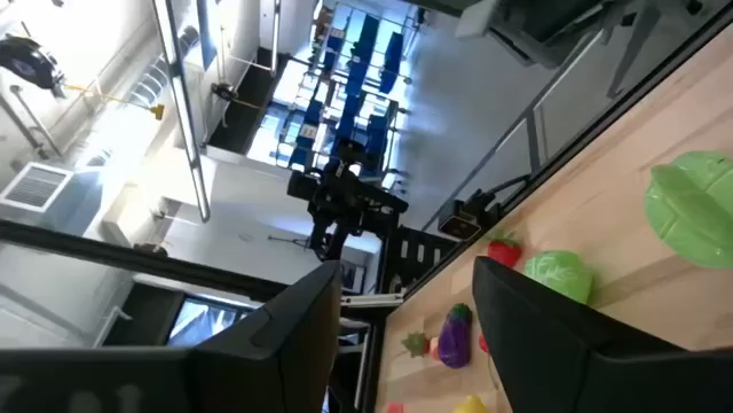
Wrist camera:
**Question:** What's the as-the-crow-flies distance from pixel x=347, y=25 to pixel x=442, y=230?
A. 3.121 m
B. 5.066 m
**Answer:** B.

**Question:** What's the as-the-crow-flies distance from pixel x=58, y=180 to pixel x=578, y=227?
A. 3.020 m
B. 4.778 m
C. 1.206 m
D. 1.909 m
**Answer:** A.

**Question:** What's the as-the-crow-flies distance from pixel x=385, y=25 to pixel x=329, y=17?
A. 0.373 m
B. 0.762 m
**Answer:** B.

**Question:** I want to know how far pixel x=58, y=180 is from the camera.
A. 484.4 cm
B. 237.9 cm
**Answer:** B.

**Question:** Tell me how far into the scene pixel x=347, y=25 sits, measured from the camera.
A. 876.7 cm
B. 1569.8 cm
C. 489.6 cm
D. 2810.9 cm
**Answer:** C.

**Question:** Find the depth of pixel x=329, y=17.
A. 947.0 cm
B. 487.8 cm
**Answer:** B.

